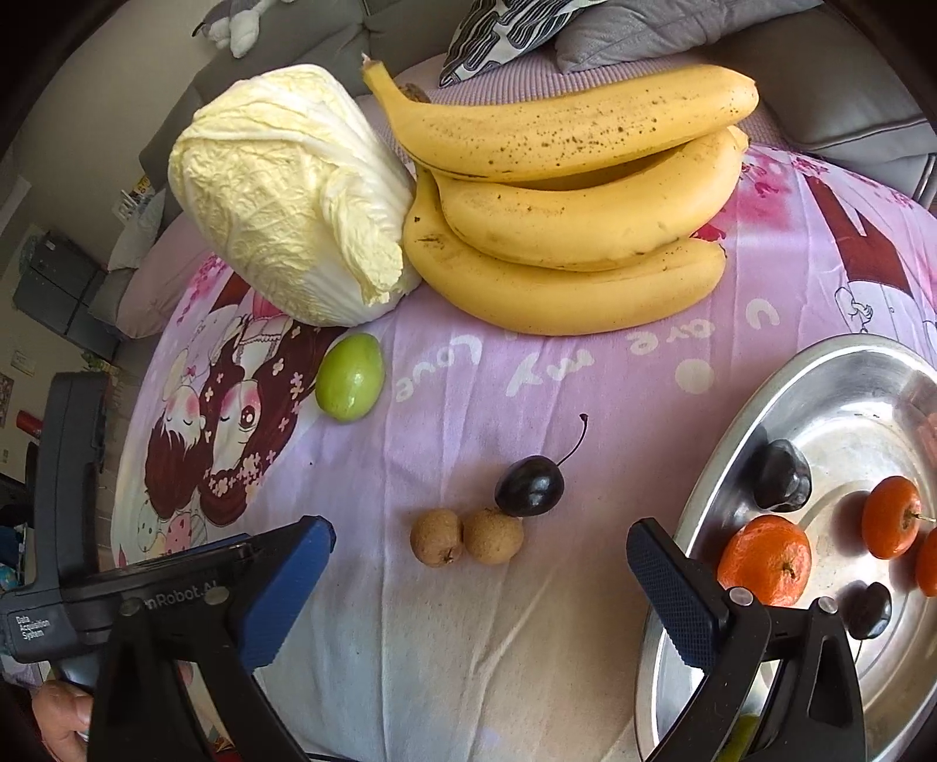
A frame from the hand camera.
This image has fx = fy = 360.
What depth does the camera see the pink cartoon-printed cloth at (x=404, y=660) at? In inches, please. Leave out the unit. 5.8
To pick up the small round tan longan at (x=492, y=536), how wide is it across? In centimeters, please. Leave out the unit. 2.5
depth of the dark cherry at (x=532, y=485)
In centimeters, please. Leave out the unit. 13.7
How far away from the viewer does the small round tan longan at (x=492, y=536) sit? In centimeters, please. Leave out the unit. 13.7
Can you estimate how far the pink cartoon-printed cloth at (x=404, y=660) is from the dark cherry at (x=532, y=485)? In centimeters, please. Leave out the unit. 11.1
